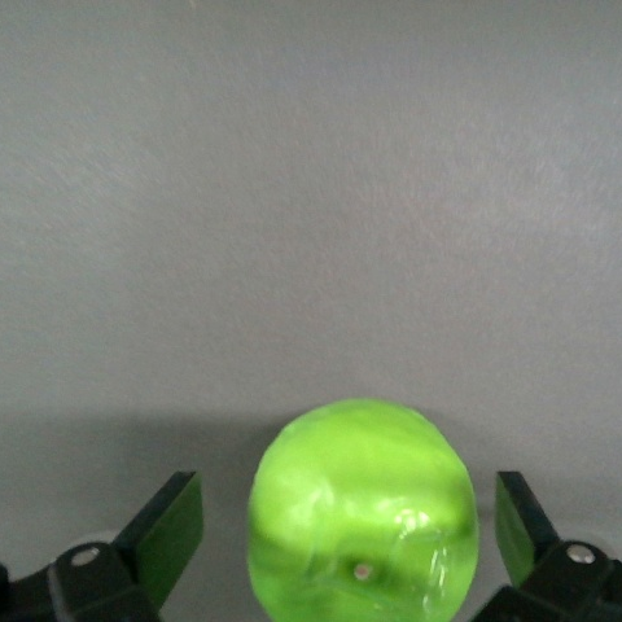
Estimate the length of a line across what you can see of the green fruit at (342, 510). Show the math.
Actual size ≈ 6.6 cm
Opposite edges: (249, 510), (474, 510)
Size in pixels = 474 - 249 = 225 px
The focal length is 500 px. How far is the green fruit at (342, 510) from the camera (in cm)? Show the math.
Depth = focal length * actual size / size in pixels = 500 * 6.6 / 225 = 14.7 cm
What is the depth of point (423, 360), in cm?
20.3
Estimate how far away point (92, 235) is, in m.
0.20
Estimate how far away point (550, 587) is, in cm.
9.3
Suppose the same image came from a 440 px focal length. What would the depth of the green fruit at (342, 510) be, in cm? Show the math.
Depth = focal length * actual size / size in pixels = 440 * 6.6 / 225 = 12.9 cm
